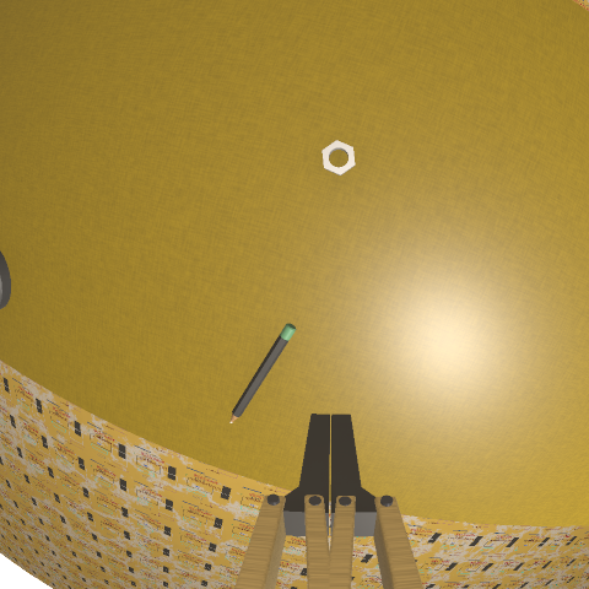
In the gripper frame, how far must I translate up or down so I'm aligned with the nut, in centimeters? A rough figure will do. Reply in plain English.
Answer:
Moving 15 cm up aligns it.
Tell me if the pencil is further right than the fingers.
Answer:
no
The surface at (274, 4): left or right of the hand? Reply in plain English.
Answer:
Easy: left.
How far are you from the surface at (135, 286)? Measure from the fingertips. Answer in centimeters. A rough figure will do. Reply in plain English.
Answer:
Approximately 26 cm.
If the gripper were to line up with the surface at (253, 115), would it shift left or right? Reply in plain English.
Answer:
That's left.
Camera distance of the nut, in centimeters? A rough figure will do. Reply in plain English.
Answer:
Somewhere near 28 cm.
